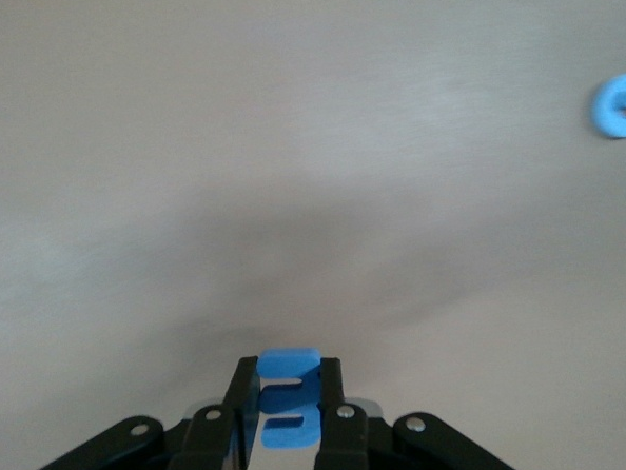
* **Euclidean the surface at (615, 192)–the surface at (192, 86) (inches):** 9.4
* **distance camera to the surface at (112, 36) (inches):** 8.7
* **the surface at (118, 33) depth (inches):** 8.6
* **measured depth of the surface at (615, 192) (inches):** 8.6
* **the surface at (552, 74)-the surface at (372, 411) closer to camera:** surface at (552, 74)
* **true distance the surface at (423, 110) to the surface at (112, 36) (inches):** 6.8
* **depth to the surface at (423, 110) (inches):** 8.6
